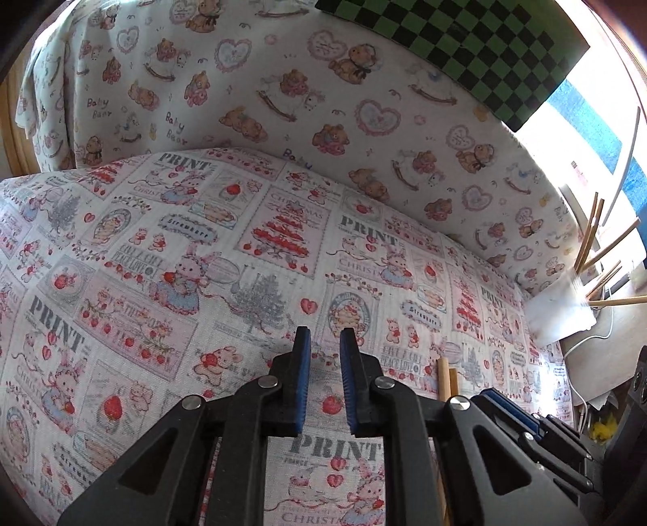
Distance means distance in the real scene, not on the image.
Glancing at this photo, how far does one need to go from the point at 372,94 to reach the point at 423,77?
0.043 metres

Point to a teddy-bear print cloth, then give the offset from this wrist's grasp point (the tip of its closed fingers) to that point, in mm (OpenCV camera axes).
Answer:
(282,93), offset (-31, -175, 29)

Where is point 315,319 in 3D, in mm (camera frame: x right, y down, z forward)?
(-4, 28, 142)

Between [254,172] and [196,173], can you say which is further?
[254,172]

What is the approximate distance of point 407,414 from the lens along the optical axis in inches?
2.41

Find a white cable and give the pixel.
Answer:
(597, 337)

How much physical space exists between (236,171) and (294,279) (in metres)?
0.107

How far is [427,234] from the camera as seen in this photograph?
0.781 feet

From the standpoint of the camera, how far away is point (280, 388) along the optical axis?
0.070 meters

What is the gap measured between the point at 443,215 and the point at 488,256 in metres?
0.104

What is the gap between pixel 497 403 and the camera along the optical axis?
4.20 inches

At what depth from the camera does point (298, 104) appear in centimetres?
16.7

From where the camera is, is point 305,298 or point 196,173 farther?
point 196,173

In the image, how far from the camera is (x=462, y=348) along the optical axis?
0.564ft

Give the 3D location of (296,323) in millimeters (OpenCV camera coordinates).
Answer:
(-14, 30, 137)

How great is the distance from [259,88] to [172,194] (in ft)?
0.353

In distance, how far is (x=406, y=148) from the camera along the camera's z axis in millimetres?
187

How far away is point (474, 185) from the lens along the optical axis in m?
0.199

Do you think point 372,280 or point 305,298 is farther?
point 372,280
